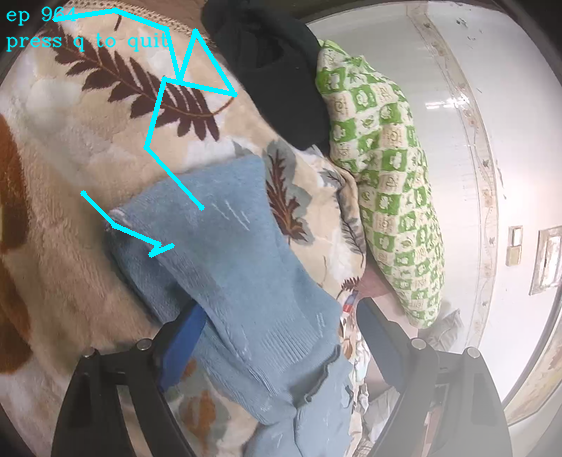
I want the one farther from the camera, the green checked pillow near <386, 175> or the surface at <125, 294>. green checked pillow near <386, 175>
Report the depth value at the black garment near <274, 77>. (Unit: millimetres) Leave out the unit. 186
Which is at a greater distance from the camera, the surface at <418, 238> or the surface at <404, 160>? surface at <418, 238>
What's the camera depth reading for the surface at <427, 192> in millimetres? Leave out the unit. 348
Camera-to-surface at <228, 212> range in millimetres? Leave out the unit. 128
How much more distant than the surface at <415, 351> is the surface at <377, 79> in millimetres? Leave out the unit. 164
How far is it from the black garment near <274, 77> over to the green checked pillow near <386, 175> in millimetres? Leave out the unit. 219
